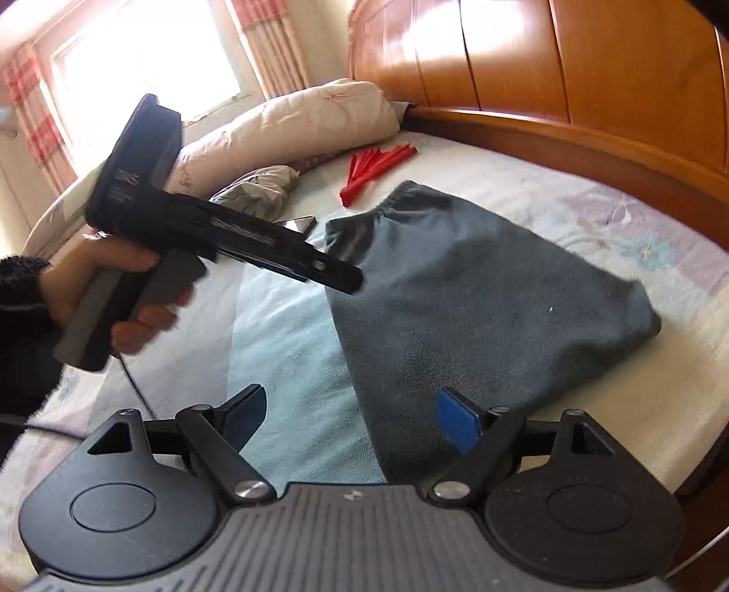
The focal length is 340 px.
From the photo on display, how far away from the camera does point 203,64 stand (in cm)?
188.5

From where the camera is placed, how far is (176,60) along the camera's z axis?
5.892ft

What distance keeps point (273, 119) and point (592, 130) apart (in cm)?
75.6

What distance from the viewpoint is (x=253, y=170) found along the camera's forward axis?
710 millimetres

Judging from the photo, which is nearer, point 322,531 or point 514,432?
point 322,531

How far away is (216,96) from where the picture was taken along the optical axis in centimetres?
205.7

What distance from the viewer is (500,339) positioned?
0.192 m

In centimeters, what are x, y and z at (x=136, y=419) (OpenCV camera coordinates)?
(-6.1, 3.0, 7.8)

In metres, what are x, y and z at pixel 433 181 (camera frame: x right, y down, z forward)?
(0.126, -0.206, 0.494)

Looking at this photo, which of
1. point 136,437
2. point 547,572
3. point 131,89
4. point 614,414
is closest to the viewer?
point 547,572

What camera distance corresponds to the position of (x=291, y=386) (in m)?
0.261

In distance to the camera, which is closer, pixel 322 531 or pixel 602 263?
pixel 322 531

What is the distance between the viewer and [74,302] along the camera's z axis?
0.169 m

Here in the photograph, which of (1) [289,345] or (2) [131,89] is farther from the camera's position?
(2) [131,89]

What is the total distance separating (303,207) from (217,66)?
232.8cm

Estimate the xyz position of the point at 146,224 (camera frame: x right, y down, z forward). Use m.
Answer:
(-0.114, -0.049, 0.159)

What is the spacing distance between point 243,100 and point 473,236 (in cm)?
250.1

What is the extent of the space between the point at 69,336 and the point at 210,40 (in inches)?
109.40

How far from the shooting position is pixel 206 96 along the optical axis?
2038 mm

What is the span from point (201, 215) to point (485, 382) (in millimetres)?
177

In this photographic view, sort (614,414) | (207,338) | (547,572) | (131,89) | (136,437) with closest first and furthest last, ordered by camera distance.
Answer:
(547,572), (136,437), (614,414), (207,338), (131,89)

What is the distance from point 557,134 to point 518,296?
1.116ft

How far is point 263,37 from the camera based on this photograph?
1.701 metres
